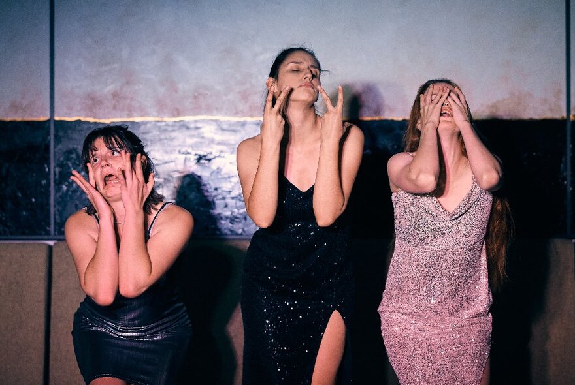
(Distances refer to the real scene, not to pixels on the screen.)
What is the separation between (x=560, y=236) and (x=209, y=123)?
6.50 ft

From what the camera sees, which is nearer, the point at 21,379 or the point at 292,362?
the point at 292,362

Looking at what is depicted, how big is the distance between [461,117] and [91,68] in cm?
203

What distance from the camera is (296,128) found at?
2119mm

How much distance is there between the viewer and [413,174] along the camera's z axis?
5.72 ft

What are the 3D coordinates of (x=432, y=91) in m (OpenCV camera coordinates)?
(0.51, -0.36, 1.94)

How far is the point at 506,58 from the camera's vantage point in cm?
293

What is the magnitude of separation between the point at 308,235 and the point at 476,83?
1505mm

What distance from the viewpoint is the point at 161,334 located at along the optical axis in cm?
204

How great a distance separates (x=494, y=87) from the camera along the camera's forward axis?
291 cm

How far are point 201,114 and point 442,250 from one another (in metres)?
1.64

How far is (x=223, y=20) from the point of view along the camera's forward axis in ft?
9.73

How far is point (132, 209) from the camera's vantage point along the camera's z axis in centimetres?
197

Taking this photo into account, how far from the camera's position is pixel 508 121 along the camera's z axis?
291cm

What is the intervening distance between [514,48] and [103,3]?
7.33 ft

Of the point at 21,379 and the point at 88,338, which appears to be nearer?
the point at 88,338

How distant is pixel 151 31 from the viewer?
298 cm

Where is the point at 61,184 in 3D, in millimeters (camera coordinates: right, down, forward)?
(-1218, -44, 2949)

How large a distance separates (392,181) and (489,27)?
1.52 m

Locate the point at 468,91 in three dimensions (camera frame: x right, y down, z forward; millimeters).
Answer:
(962, -535, 2906)

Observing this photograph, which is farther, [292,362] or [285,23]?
[285,23]
